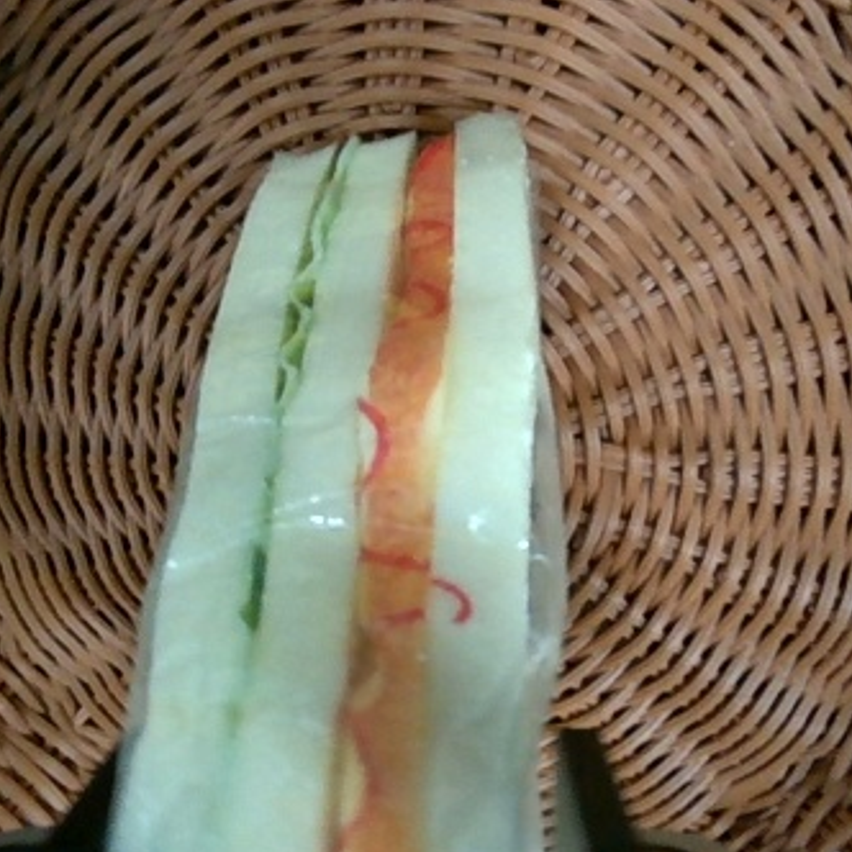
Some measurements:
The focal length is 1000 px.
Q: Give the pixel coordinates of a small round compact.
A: no small round compact visible
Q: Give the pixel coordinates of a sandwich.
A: 360,588
